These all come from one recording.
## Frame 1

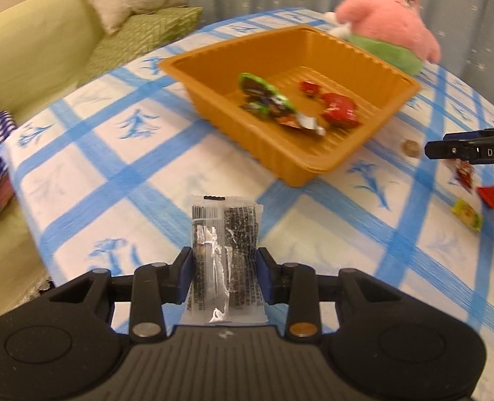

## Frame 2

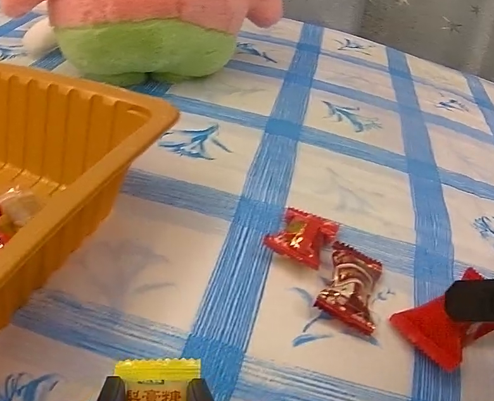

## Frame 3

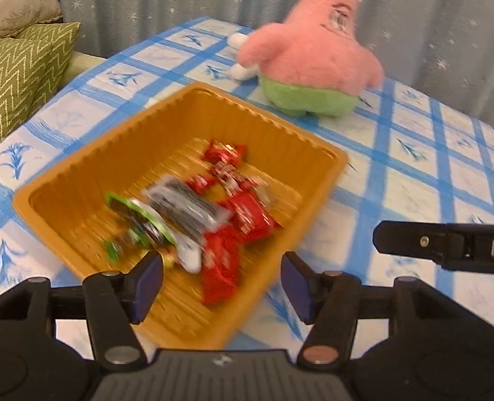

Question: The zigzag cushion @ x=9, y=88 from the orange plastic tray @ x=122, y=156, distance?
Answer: Around 25.0 inches.

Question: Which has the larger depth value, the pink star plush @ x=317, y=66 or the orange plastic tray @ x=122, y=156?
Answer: Probably the pink star plush.

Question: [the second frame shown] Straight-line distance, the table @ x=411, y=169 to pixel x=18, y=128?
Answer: My estimate is 11.4 inches.

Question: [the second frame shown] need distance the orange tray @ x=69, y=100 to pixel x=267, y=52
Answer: My estimate is 11.8 inches.

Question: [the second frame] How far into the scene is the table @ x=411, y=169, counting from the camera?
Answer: I'd say 14.3 inches.

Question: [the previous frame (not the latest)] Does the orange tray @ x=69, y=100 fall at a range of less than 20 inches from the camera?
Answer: yep

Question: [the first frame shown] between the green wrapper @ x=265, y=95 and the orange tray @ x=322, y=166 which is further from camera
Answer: The green wrapper is further away.

